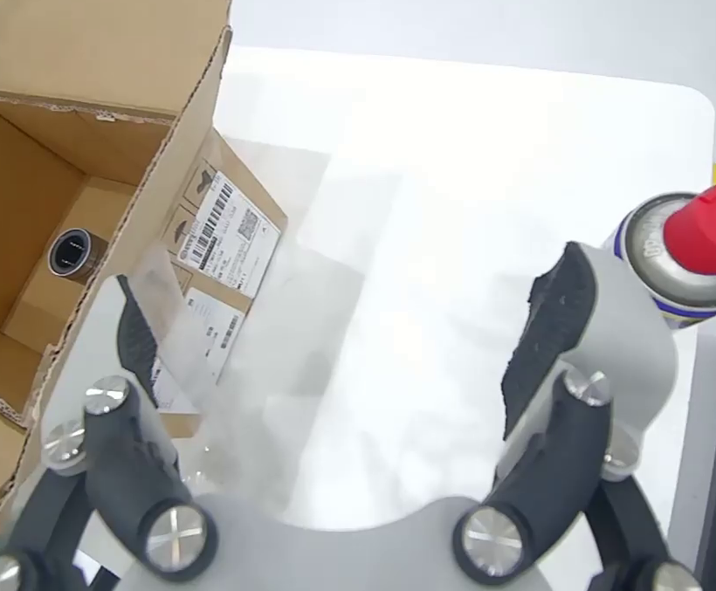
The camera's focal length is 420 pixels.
How far away from the viewer does the red-capped spray can @ column 682, row 280 sit? It's about 195 mm away.
How far away from the viewer does the dark cylinder @ column 71, row 251 sit? It's about 397 mm away.
How far away from the viewer does the spot at column 392, row 299 sit? It's about 393 mm away.
How far away from the viewer does the spot at column 465, row 429 sit? It's about 352 mm away.
How far away from the viewer does the spot at column 292, row 545 sit? It's about 61 mm away.
How far away from the viewer does the spot at column 284, row 141 sit? It's about 472 mm away.
Measure how far the dark cylinder @ column 71, row 251 and the red-capped spray can @ column 682, row 280 are from each other. Close to 488 mm.
